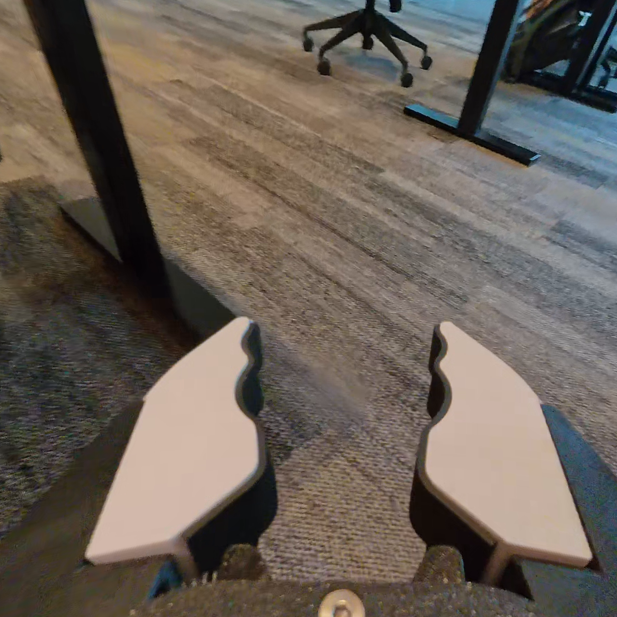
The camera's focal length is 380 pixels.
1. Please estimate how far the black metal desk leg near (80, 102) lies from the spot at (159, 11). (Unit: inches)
Just about 97.7 inches.
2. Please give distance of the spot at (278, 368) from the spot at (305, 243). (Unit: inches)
About 15.0 inches apart.
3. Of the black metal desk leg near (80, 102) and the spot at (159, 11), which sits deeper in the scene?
The spot at (159, 11), it's more distant.
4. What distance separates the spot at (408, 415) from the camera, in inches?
About 23.5 inches.
